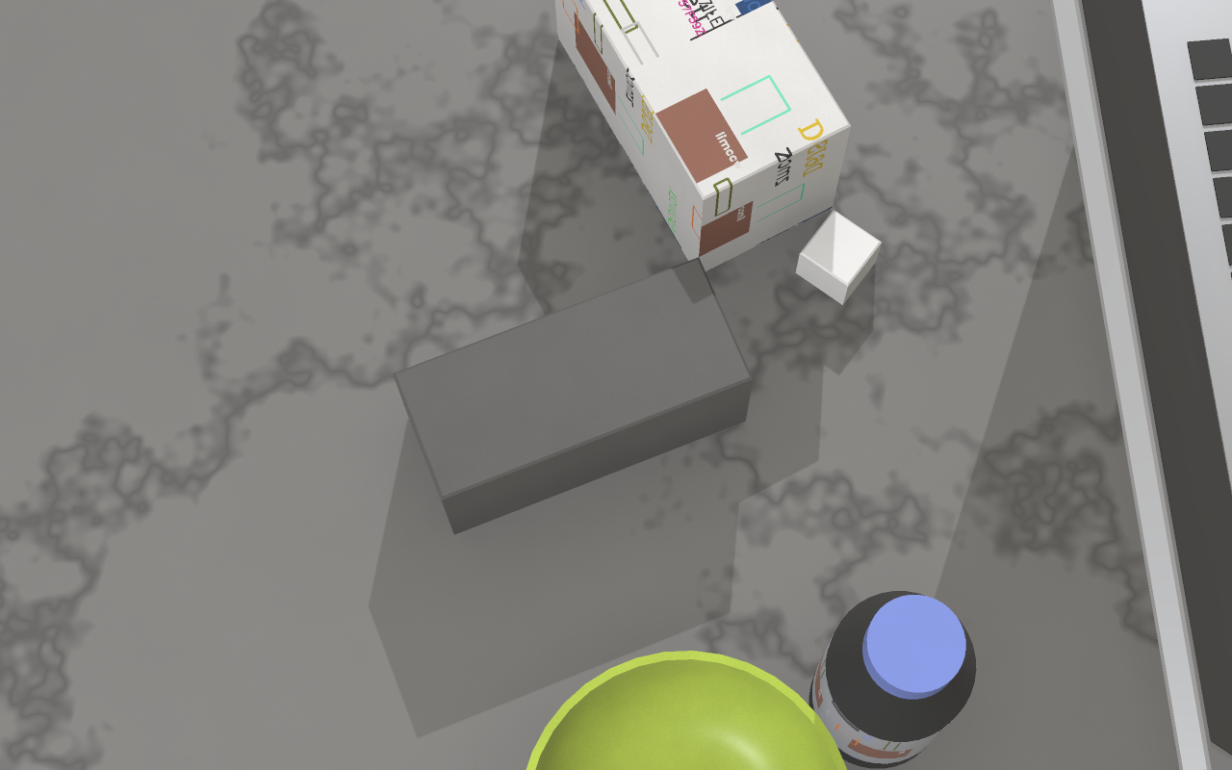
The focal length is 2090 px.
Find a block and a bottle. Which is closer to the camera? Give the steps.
Block: at (837, 257), depth ≈ 77.0 cm
Bottle: at (892, 678), depth ≈ 63.0 cm
Depths: 63.0 < 77.0
Closer to the camera: bottle
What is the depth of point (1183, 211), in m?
0.784
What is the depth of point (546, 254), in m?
0.794
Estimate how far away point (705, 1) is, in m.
0.741
